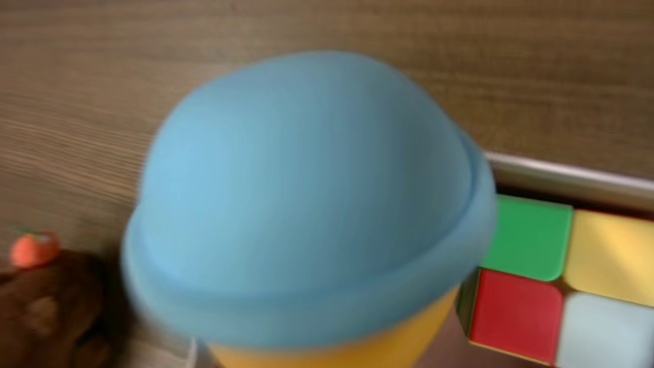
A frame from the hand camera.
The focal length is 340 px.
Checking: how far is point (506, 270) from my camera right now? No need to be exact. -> Around 0.11 m.
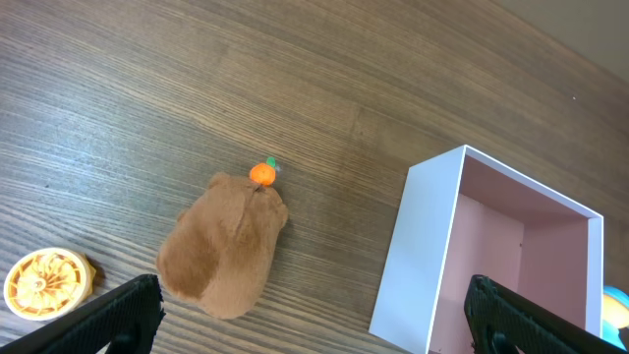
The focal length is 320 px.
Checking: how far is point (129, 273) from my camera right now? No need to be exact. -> Around 0.27 m.
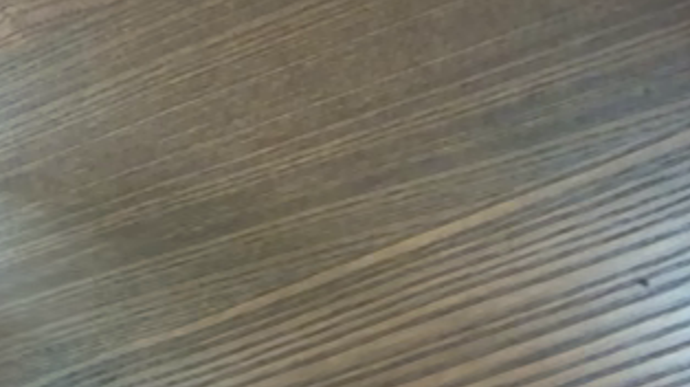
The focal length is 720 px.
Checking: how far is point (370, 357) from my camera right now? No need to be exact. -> Around 0.27 m.
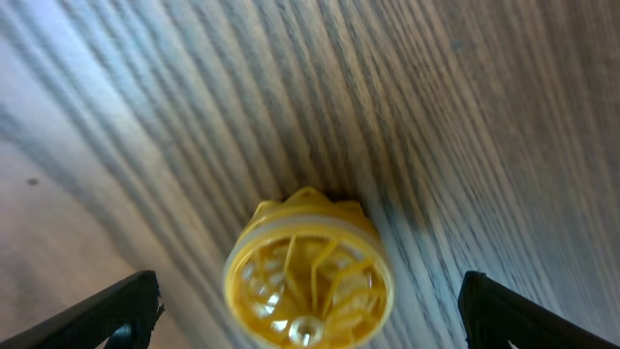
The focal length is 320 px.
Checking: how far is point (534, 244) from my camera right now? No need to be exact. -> Around 0.11 m.
